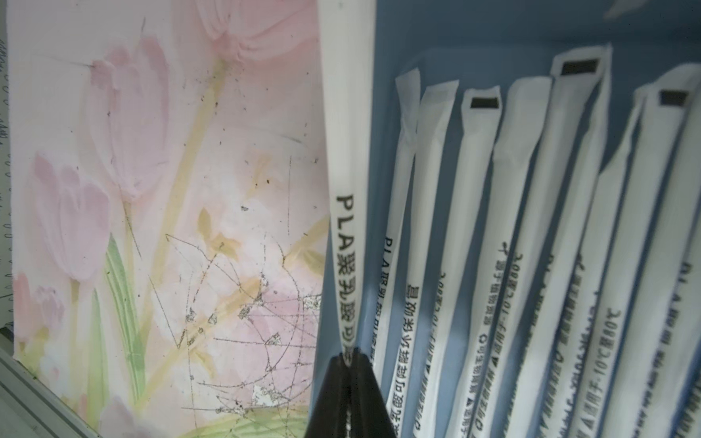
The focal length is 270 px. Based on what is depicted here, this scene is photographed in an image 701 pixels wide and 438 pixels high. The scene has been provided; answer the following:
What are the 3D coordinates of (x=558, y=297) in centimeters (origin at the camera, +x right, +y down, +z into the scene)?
(7.7, 2.7, 10.0)

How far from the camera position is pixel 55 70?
20.0cm

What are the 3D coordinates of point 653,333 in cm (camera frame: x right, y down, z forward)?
(10.4, 3.7, 9.4)

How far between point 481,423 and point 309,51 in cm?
18.1

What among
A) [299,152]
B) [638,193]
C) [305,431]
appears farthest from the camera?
[299,152]

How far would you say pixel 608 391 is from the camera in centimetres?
10.0

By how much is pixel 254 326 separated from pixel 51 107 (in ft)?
0.763

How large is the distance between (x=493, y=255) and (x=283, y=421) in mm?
157

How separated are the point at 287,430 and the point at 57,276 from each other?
238 millimetres

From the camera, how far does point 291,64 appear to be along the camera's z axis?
0.460 feet

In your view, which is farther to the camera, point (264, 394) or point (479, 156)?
point (264, 394)

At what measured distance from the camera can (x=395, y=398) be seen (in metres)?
0.129

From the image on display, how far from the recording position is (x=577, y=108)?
3.64 inches

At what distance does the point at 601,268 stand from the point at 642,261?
1.3cm

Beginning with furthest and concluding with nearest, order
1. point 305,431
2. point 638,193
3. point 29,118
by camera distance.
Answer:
point 29,118
point 638,193
point 305,431

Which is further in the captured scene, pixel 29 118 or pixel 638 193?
pixel 29 118

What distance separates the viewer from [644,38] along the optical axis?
8.6 cm

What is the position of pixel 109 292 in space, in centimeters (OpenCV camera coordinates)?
(-19.2, 5.5, 20.7)

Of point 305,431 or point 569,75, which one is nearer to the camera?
point 305,431

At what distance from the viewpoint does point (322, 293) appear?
0.452ft

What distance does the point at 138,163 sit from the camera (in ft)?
0.596

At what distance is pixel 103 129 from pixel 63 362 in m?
0.209

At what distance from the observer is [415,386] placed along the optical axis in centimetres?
12.5
